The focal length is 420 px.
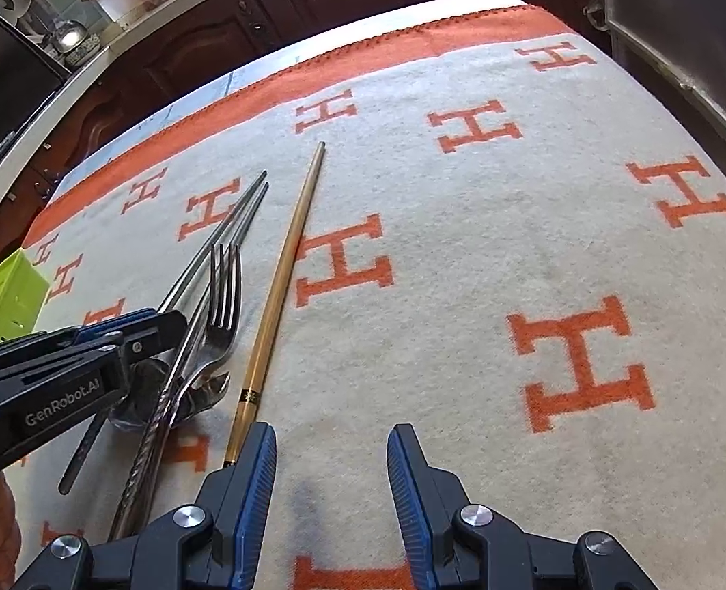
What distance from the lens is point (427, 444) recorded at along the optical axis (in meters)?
0.133

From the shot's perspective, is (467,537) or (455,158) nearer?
(467,537)

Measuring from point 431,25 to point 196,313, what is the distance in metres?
0.321

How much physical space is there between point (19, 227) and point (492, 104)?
0.647 metres

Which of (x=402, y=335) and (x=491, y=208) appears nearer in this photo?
(x=402, y=335)

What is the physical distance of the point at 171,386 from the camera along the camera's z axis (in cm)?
17.4

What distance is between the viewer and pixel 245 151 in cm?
28.9

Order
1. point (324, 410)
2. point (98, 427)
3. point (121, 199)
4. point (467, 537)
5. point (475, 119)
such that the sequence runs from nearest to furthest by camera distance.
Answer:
point (467, 537) < point (324, 410) < point (98, 427) < point (475, 119) < point (121, 199)

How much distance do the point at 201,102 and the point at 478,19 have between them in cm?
30.2

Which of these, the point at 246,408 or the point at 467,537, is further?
the point at 246,408

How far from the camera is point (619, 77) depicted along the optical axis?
8.24 inches

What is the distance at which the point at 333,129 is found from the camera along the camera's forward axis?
0.863ft

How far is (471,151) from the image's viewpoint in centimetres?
20.8

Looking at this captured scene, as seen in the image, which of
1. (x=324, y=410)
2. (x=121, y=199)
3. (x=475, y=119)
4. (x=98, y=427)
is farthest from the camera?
(x=121, y=199)

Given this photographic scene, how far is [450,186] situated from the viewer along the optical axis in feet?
0.647

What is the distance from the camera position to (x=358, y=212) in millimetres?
208

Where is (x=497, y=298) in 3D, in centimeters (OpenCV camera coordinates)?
(5.2, 0.1, 15.6)

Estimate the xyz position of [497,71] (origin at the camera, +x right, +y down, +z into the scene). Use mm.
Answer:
(93, -153, 247)

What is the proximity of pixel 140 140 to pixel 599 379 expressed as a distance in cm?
50.5

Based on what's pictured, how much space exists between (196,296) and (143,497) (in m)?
0.110

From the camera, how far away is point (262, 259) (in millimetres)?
214

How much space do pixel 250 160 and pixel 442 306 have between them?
189 mm

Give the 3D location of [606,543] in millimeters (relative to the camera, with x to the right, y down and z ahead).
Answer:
(50, 47, 62)
